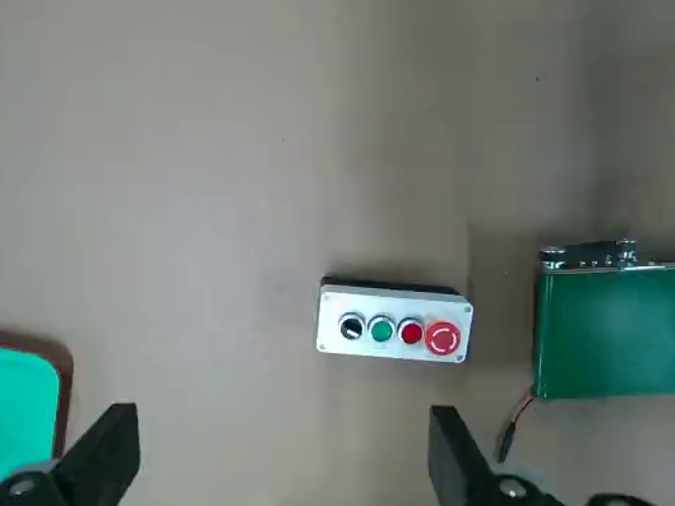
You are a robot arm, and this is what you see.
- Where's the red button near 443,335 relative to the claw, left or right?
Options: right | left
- right
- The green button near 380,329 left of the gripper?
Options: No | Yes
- No
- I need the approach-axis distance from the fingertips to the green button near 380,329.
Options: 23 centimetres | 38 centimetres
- 38 centimetres
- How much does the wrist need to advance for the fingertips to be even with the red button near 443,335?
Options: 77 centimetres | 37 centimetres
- 37 centimetres
